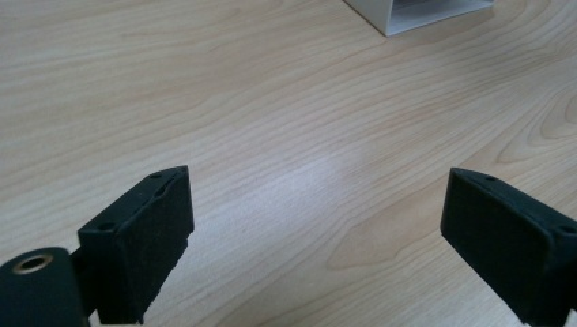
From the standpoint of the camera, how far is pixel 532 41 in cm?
25.8

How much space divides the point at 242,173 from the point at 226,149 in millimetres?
20

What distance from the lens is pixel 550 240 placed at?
5.9cm

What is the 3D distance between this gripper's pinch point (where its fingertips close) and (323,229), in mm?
47

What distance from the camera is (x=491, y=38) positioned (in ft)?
0.844

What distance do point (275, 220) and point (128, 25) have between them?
20.4 cm

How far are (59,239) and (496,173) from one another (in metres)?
0.239

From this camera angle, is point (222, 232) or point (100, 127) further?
point (100, 127)

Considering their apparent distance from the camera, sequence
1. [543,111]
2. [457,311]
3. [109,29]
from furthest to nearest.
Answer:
[109,29] > [543,111] > [457,311]

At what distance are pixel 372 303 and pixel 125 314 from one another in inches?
4.10

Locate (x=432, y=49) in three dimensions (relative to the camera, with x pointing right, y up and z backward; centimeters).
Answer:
(12.0, 9.4, -24.2)

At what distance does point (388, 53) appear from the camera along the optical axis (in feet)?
0.773

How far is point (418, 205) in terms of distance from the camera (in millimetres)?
161

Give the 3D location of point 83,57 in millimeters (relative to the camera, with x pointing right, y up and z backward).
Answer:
(-146, 75, -210)

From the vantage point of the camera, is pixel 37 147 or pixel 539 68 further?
pixel 539 68

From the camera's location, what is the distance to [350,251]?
0.145 m

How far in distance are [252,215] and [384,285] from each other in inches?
2.82

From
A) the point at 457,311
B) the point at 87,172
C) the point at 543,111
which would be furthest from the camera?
the point at 543,111

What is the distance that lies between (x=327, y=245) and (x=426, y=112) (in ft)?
0.394

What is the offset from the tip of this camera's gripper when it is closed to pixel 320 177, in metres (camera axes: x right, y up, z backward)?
(0.008, -0.002, -0.054)

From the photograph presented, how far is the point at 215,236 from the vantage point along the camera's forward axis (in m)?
0.145

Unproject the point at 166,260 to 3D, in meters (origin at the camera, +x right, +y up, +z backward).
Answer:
(-0.033, -0.026, -0.079)

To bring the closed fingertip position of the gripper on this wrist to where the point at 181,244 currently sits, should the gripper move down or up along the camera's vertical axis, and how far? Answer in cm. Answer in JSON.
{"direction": "down", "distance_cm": 1.8}

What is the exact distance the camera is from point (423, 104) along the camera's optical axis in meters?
0.205

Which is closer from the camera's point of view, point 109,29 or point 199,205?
point 199,205

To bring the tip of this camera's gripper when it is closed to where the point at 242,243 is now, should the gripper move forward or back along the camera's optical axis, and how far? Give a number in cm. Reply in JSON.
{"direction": "forward", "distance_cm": 3.1}

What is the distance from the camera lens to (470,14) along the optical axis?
0.279 m
